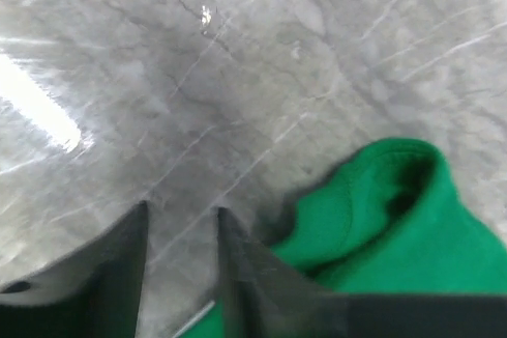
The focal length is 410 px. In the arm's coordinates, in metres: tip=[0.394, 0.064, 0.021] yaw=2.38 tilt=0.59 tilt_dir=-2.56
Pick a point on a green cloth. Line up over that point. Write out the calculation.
Green cloth: pixel (389, 228)
Where the gripper would land: (179, 204)
Error right in the picture: about 0.073 m
Error up in the picture: about -0.003 m
Picture right, in the arm's axes = (cos(yaw), sin(yaw)) = (cos(2.38), sin(2.38)) = (-0.724, 0.690)
Picture up, in the arm's axes = (-sin(yaw), cos(yaw)) = (-0.690, -0.724)
Move = error right * picture right + error up * picture up = 0.073 * (-0.724, 0.690) + (-0.003) * (-0.690, -0.724) = (-0.051, 0.053) m
Goal = tip + move = (0.394, 0.064) + (-0.051, 0.053) = (0.343, 0.117) m
Distance to move = sqrt((-0.051)^2 + 0.053^2) = 0.074 m
Lined up before the move (within 0.02 m)? 0.074 >= 0.02, so no
